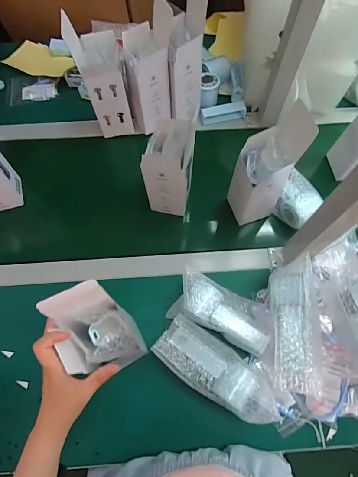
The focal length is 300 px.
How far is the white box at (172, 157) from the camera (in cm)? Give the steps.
Endpoints: (171, 118), (161, 212)
True size ≈ 17.3 cm
Apparent size = √((171 - 161)² + (212 - 118)²) = 95 px
Depth = focal length × true size / apparent size = 300 × 17.3 / 95 = 54.6 cm
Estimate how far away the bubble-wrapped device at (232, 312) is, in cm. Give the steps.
Endpoints: (183, 290), (270, 335)
True size ≈ 17.0 cm
Apparent size = √((270 - 183)² + (335 - 290)²) = 98 px
Depth = focal length × true size / apparent size = 300 × 17.0 / 98 = 52.0 cm
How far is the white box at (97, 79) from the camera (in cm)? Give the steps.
Endpoints: (62, 9), (115, 136)
True size ≈ 27.5 cm
Apparent size = √((115 - 62)² + (136 - 9)²) = 138 px
Depth = focal length × true size / apparent size = 300 × 27.5 / 138 = 59.8 cm
